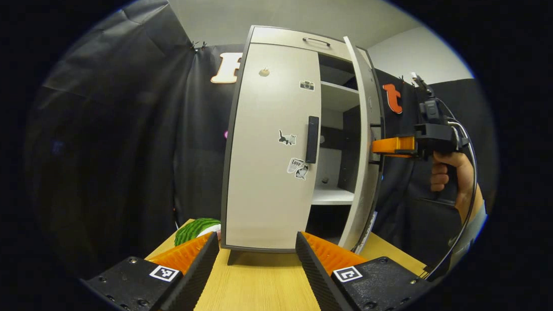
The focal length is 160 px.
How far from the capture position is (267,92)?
0.430 m

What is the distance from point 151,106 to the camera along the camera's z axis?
519mm

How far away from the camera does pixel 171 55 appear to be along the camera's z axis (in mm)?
530

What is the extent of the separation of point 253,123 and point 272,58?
26.4 cm

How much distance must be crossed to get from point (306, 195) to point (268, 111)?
0.290m

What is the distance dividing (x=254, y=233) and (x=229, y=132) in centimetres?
34.4

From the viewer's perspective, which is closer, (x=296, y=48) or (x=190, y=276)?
(x=190, y=276)

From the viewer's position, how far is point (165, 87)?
1.910 ft

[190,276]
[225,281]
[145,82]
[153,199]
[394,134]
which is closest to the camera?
[190,276]

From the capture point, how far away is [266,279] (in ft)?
1.277

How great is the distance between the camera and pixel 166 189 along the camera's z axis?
700 mm

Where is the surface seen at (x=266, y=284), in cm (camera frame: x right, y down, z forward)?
(-1.4, 47.8, 36.3)

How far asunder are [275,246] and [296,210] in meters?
0.156

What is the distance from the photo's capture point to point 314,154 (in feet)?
1.359

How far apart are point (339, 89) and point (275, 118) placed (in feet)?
0.954

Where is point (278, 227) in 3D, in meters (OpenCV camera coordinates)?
(0.011, 0.244, 0.435)

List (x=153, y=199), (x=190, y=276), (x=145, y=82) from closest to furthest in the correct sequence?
(x=190, y=276), (x=145, y=82), (x=153, y=199)

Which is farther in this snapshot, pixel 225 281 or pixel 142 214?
pixel 142 214

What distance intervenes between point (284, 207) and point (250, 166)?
0.165 m

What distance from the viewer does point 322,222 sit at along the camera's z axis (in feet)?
2.274

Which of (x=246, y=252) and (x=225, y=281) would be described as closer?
(x=225, y=281)

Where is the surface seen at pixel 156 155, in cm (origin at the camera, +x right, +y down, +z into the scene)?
(-56.9, -0.9, 61.6)

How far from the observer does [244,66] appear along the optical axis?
426 millimetres
